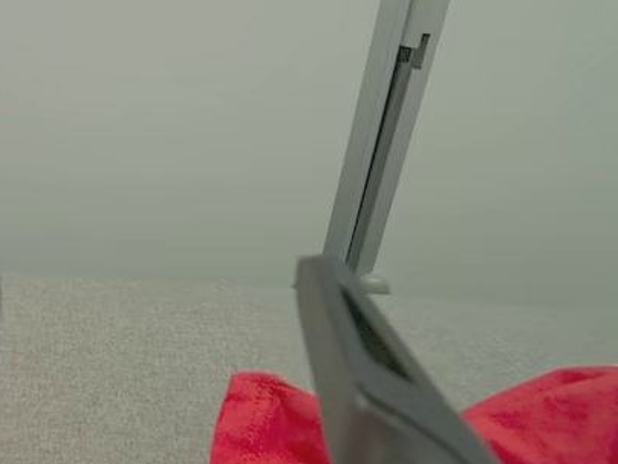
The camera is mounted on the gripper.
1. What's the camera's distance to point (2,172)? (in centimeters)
66.6 cm
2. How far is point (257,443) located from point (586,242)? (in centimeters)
70.1 cm
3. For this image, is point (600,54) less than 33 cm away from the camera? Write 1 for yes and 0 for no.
0
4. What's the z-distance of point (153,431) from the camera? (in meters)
0.332 m
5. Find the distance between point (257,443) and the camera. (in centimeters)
27.5 cm
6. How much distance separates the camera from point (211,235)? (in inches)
30.0 in
